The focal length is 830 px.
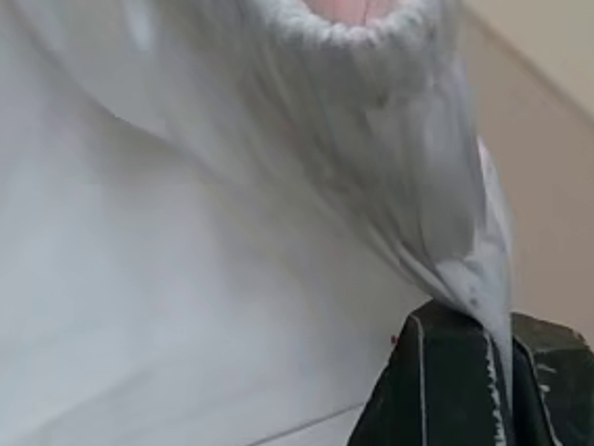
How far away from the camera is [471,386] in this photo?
6.8cm

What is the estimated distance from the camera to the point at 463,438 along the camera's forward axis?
6.3cm

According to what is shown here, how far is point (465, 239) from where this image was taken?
75mm

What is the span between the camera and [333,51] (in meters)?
0.064

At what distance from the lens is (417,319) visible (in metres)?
0.076

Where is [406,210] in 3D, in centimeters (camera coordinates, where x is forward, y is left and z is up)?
(7.4, -1.0, 0.1)

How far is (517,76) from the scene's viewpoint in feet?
0.909

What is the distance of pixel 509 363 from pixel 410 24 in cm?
3.1

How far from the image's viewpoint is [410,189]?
72 millimetres

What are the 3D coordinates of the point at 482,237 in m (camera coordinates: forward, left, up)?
(0.075, -0.017, -0.001)

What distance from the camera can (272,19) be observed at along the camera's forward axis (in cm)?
6.8

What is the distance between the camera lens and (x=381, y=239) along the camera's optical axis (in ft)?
0.259

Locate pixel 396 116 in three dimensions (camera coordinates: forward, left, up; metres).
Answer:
(0.068, -0.008, 0.009)

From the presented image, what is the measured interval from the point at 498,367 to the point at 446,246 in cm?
1.2
